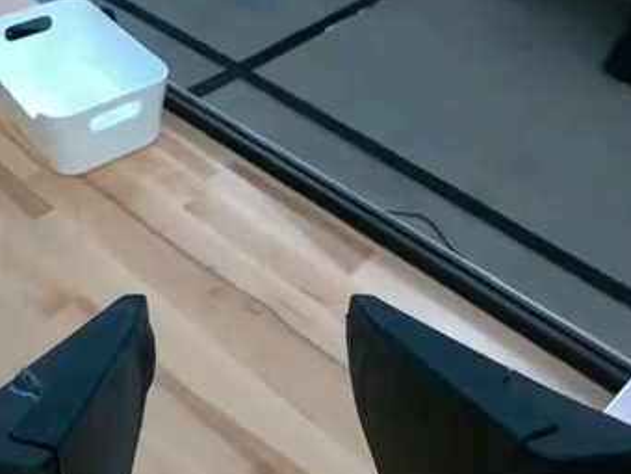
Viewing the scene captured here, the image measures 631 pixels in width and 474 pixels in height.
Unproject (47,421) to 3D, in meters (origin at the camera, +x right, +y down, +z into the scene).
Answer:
(-0.028, 0.019, 0.059)

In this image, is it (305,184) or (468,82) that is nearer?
(305,184)

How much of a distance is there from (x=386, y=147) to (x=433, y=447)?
1.986 metres

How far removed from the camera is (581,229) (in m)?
1.925

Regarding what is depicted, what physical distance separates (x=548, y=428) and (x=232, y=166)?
1.873 ft

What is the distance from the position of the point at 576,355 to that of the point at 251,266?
0.271m

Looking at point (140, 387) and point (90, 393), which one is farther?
point (140, 387)

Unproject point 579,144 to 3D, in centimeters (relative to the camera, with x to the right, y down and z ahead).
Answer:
(86.9, -31.3, 221.3)

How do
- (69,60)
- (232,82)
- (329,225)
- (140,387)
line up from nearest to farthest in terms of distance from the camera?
(140,387)
(329,225)
(69,60)
(232,82)

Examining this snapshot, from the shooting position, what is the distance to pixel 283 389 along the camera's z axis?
46.5 cm

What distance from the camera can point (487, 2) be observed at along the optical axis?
111.79 inches

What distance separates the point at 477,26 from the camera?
2.667m

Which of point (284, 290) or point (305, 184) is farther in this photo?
point (305, 184)

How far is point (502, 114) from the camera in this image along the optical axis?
2256 millimetres

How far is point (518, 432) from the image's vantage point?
0.067 m

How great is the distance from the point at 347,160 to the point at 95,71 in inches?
52.64

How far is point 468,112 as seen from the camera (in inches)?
87.94

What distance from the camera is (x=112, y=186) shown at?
572mm

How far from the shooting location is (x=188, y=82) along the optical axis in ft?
6.911

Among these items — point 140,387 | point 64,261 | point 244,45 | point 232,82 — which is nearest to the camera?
point 140,387

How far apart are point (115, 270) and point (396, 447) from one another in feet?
1.491

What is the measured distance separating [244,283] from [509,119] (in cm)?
191.8

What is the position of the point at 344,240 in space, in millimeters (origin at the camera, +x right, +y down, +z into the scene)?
(24, 3, 580)
